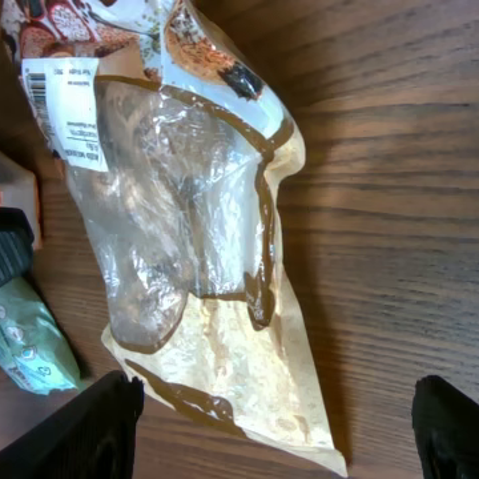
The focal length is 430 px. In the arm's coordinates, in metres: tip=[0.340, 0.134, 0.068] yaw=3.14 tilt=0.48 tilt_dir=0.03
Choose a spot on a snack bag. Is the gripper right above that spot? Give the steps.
Snack bag: at (169, 127)
Where the gripper would land: (383, 253)
Error right in the picture ≈ -0.067 m
Error up in the picture ≈ 0.045 m
Picture right, in the arm's axes = (cos(yaw), sin(yaw)) = (cos(3.14), sin(3.14)) = (-1.000, 0.002)
Picture up, in the arm's axes = (-sin(yaw), cos(yaw)) = (-0.002, -1.000)
Move = error right · picture right + error up · picture up = -0.067 · (-1.000, 0.002) + 0.045 · (-0.002, -1.000) = (0.067, -0.045) m
Target = tip + move = (0.340, 0.134) + (0.067, -0.045) = (0.407, 0.089) m
Distance to move = √(0.067² + (-0.045)²) = 0.081 m
Lined up (within 0.02 m)? 0.081 ≥ 0.02, so no
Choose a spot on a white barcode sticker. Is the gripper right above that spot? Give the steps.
White barcode sticker: at (56, 77)
Where the gripper would land: (383, 253)
Error right in the picture ≈ -0.119 m
Error up in the picture ≈ 0.058 m
Picture right, in the arm's axes = (cos(yaw), sin(yaw)) = (cos(3.14), sin(3.14)) = (-1.000, 0.002)
Picture up, in the arm's axes = (-sin(yaw), cos(yaw)) = (-0.002, -1.000)
Move = error right · picture right + error up · picture up = -0.119 · (-1.000, 0.002) + 0.058 · (-0.002, -1.000) = (0.119, -0.058) m
Target = tip + move = (0.340, 0.134) + (0.119, -0.058) = (0.459, 0.076) m
Distance to move = √(0.119² + (-0.058)²) = 0.132 m
Lined up (within 0.02 m)? 0.132 ≥ 0.02, so no
